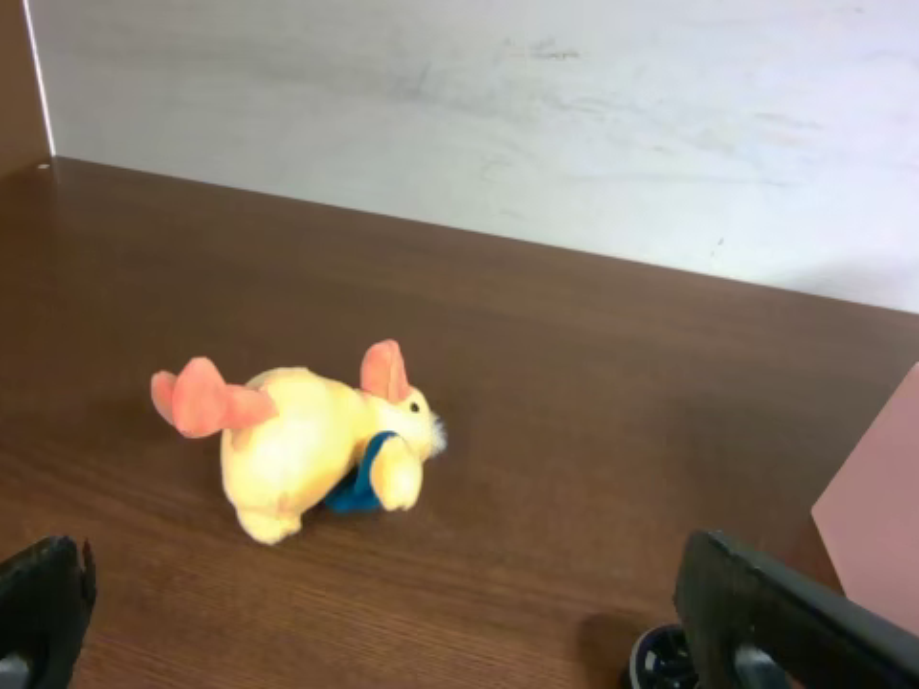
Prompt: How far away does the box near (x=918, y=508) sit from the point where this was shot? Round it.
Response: 26 centimeters

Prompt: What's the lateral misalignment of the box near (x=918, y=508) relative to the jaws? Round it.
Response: 22 centimeters to the right

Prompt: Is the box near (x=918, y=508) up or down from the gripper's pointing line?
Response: down

